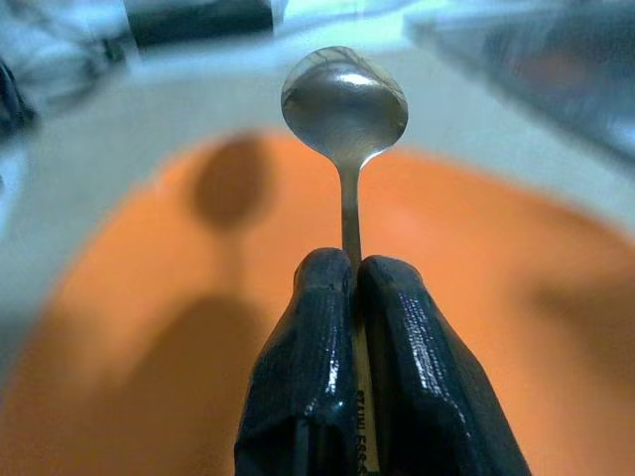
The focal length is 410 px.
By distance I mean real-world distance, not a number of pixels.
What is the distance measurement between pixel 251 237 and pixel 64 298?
0.08 m

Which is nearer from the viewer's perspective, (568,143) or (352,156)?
(352,156)

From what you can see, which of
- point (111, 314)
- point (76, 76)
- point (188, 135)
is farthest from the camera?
point (76, 76)

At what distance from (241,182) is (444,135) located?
133 mm

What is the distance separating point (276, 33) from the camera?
399 mm

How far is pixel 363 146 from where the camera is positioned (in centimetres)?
13.2

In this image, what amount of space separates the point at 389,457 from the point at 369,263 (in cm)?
4.1

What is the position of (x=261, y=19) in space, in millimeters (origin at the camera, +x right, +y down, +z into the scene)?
(-61, -220, 397)

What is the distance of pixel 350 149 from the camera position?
0.13 metres

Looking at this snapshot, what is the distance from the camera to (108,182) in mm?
225

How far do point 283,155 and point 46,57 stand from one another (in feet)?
0.90

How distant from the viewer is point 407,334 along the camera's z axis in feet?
0.22

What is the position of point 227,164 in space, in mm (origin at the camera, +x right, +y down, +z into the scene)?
(-51, -41, 216)

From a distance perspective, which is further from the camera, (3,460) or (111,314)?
(111,314)

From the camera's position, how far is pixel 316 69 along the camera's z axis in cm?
13.0

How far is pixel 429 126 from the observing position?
10.31 inches

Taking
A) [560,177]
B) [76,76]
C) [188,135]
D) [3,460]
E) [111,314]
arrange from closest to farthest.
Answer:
[3,460] < [111,314] < [560,177] < [188,135] < [76,76]

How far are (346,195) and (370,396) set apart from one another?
6.9 cm

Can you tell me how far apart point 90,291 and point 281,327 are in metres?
0.12

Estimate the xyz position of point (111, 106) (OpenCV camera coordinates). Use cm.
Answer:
(-15.3, -9.7, 28.9)

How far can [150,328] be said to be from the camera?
0.15m

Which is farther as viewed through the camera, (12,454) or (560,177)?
(560,177)

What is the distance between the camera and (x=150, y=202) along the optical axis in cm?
19.3
